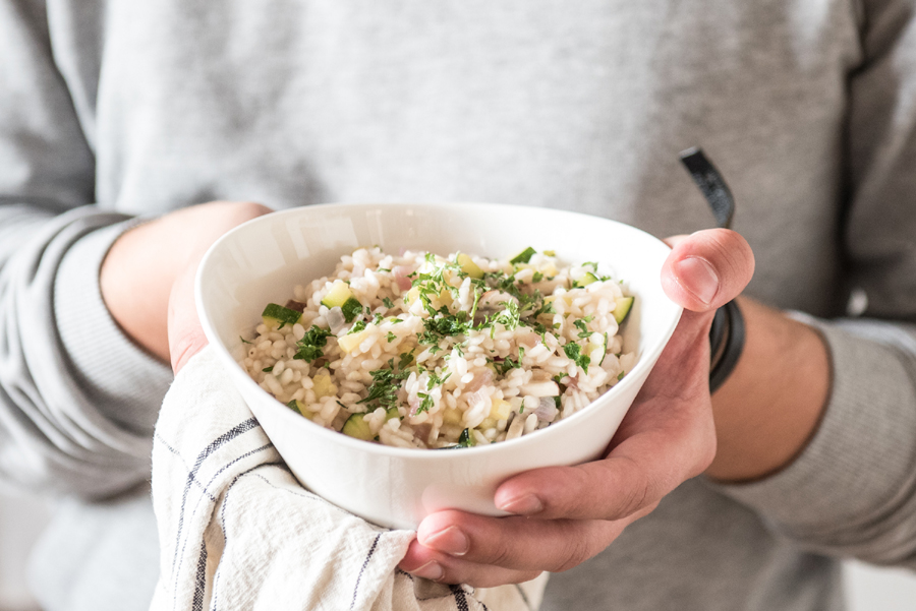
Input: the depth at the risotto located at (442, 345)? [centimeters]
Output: 27.6 centimeters
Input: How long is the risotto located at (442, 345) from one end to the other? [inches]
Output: 5.7 inches
